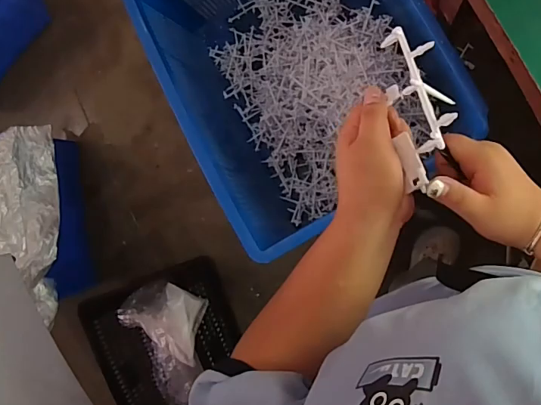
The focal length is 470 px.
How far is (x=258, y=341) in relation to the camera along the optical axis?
1.335ft

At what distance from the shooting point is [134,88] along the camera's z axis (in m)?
1.59

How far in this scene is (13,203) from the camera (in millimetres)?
1269

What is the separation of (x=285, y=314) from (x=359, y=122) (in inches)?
6.88

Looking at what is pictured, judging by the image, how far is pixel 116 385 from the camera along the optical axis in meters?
1.33

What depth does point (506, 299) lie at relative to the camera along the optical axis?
0.884 feet

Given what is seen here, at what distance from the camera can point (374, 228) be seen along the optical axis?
0.36m

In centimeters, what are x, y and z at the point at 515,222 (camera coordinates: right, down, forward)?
(19.2, 1.5, 33.1)

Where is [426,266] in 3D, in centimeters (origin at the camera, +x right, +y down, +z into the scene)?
(45.0, 18.8, 129.0)

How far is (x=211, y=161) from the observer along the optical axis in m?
1.00

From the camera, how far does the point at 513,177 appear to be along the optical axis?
341mm

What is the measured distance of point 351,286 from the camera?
37.3cm

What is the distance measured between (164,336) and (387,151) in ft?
3.48

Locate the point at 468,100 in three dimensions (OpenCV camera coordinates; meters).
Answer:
(0.389, -0.210, 0.856)
